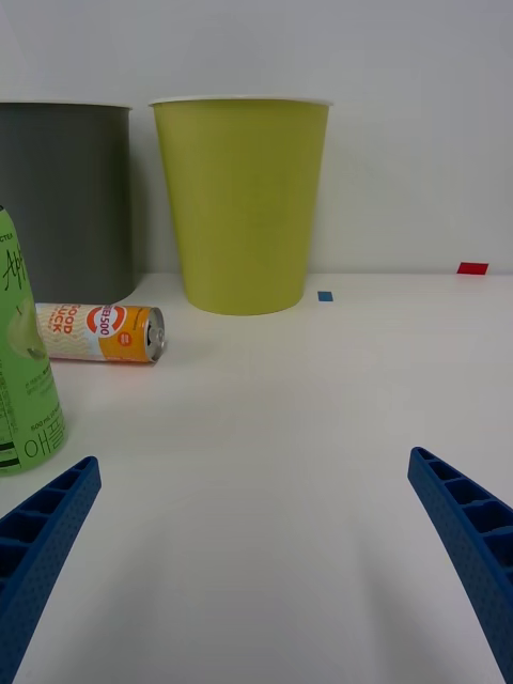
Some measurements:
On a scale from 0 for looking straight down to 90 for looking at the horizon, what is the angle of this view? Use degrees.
~63°
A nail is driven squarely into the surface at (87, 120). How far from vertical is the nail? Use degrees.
~85°
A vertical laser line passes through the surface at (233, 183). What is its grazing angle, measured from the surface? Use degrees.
~6°
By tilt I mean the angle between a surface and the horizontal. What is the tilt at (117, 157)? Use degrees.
~82°
